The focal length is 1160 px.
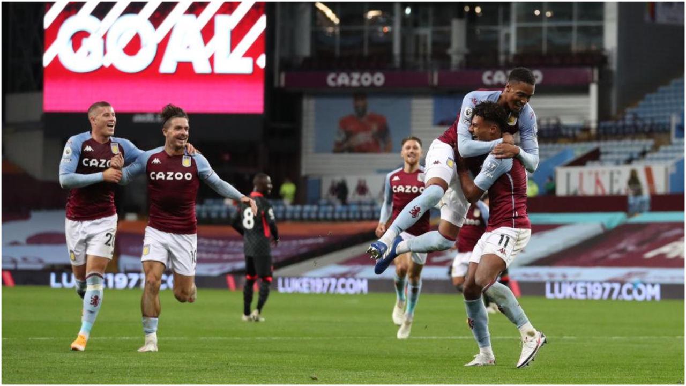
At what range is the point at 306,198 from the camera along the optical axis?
1917 inches

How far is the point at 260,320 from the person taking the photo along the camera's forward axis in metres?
18.1

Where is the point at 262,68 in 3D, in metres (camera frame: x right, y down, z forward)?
(-2.04, -3.14, 29.34)

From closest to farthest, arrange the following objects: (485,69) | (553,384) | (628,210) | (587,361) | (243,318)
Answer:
(553,384), (587,361), (243,318), (628,210), (485,69)

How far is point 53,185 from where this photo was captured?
4562 cm

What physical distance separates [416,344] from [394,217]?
2435 millimetres

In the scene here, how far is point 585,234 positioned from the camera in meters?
35.0

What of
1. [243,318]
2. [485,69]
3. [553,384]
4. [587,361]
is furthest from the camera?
[485,69]

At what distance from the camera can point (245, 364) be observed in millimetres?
10508

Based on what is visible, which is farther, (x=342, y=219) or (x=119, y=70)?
(x=342, y=219)

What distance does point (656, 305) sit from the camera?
81.8 feet

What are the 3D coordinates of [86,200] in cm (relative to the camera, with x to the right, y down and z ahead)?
(-269, 8, 1212)

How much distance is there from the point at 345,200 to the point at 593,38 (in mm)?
12744

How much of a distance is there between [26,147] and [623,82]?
2508cm

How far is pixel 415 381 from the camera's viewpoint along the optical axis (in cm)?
915

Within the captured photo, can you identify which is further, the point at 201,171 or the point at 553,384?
the point at 201,171

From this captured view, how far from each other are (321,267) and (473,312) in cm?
2623

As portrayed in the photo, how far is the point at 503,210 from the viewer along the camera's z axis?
33.6 feet

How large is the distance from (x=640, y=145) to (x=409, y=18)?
14.4 meters

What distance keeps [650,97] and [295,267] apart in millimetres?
18437

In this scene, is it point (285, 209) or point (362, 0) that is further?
point (362, 0)

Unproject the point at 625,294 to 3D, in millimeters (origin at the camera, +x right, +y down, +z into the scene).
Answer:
(6957, 2486, 28500)

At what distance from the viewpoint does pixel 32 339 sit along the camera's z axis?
44.3 feet
